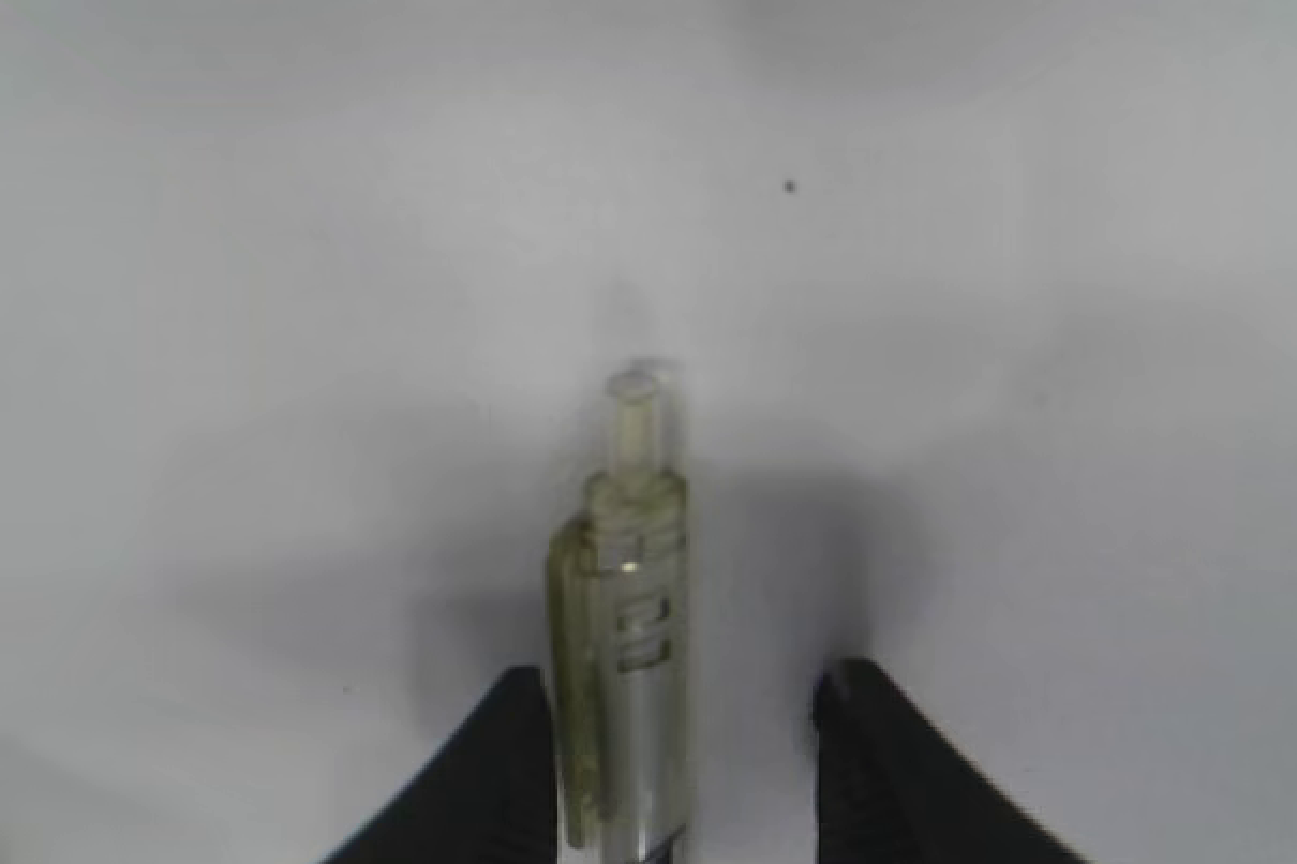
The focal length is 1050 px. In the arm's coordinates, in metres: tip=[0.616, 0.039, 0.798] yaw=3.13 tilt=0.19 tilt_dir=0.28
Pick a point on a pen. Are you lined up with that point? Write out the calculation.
Pen: pixel (631, 708)
Going straight down, the gripper lands at: (679, 694)
Offset right in the picture ≈ -0.004 m
Offset up in the picture ≈ 0.004 m
Picture right, in the arm's axes = (cos(yaw), sin(yaw)) = (cos(3.13), sin(3.13)) = (-1.000, 0.012)
Picture up, in the arm's axes = (-sin(yaw), cos(yaw)) = (-0.012, -1.000)
Move = offset right × picture right + offset up × picture up = -0.004 × (-1.000, 0.012) + 0.004 × (-0.012, -1.000) = (0.004, -0.004) m
Goal = tip + move = (0.616, 0.039) + (0.004, -0.004) = (0.620, 0.035) m
Length of the move = √(0.004² + (-0.004)²) = 0.006 m
Lined up (within 0.02 m)? 0.006 < 0.02, so yes
